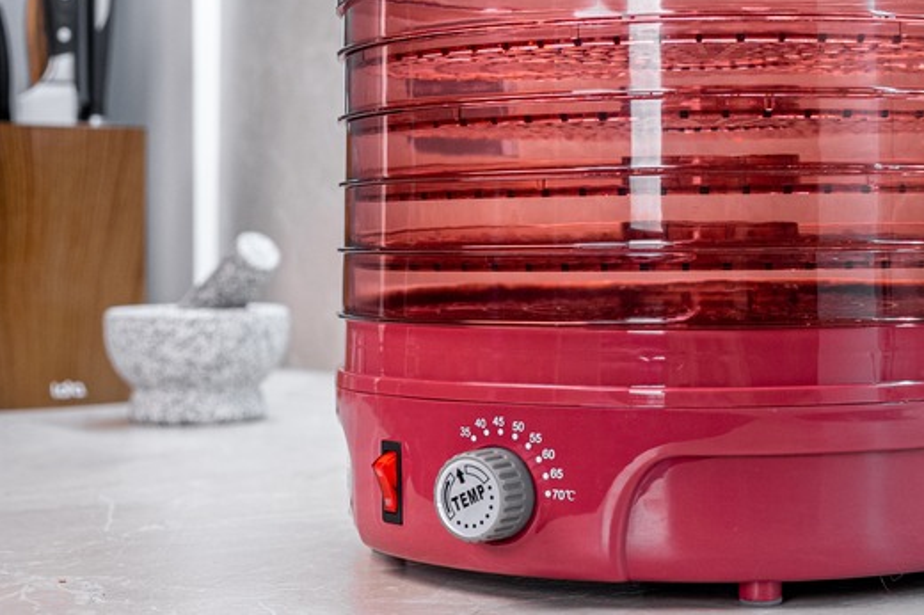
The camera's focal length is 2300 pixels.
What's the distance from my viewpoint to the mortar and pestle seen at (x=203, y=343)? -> 165.2 cm
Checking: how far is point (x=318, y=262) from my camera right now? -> 194.7 cm
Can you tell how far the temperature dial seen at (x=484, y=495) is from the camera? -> 97.4 cm
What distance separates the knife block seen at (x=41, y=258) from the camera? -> 183.4 cm
